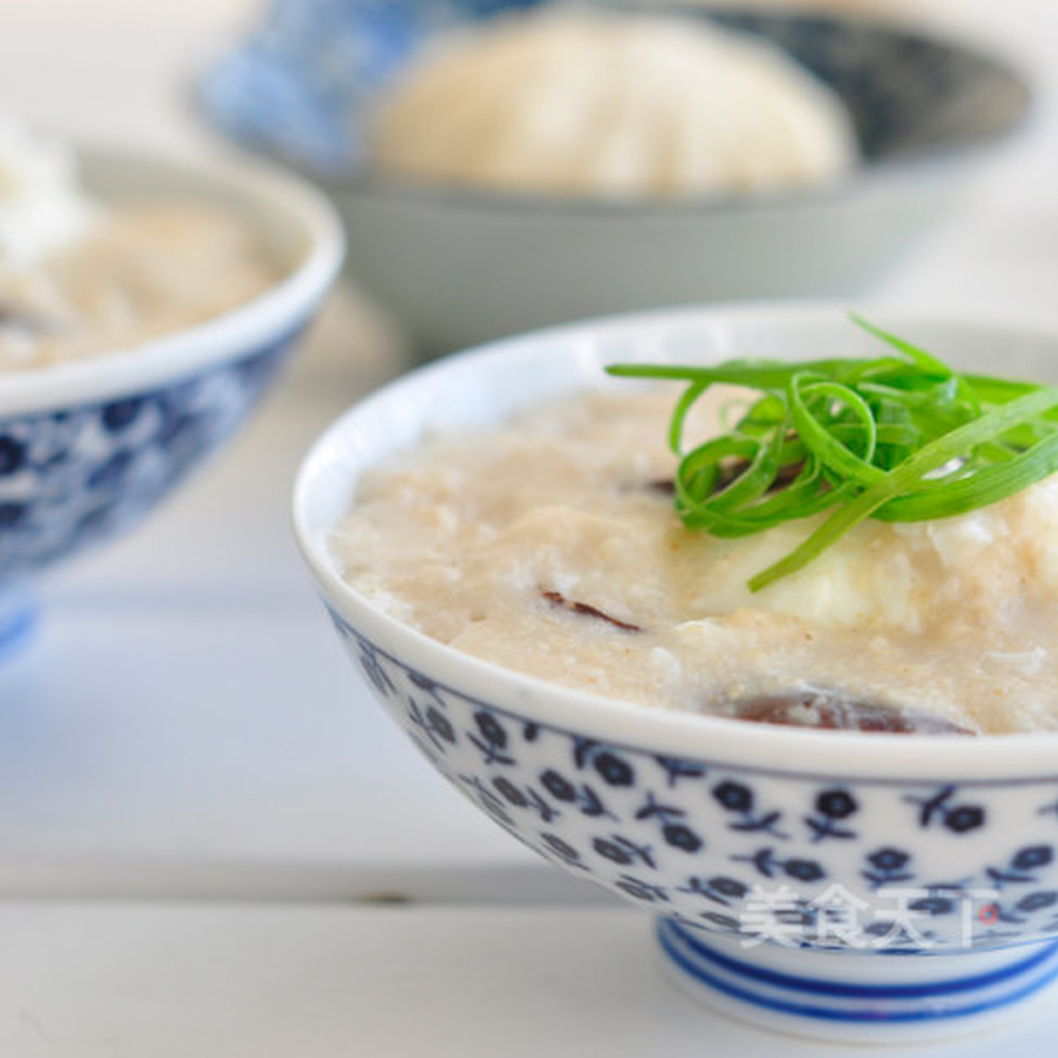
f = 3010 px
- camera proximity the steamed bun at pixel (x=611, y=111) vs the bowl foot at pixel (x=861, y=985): The bowl foot
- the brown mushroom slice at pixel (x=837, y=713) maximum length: 0.024 m
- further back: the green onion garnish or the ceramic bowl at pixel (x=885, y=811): The green onion garnish
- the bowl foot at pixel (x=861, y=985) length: 0.040 m
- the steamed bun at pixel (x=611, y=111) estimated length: 0.076 m
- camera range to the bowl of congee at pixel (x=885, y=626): 0.304 m
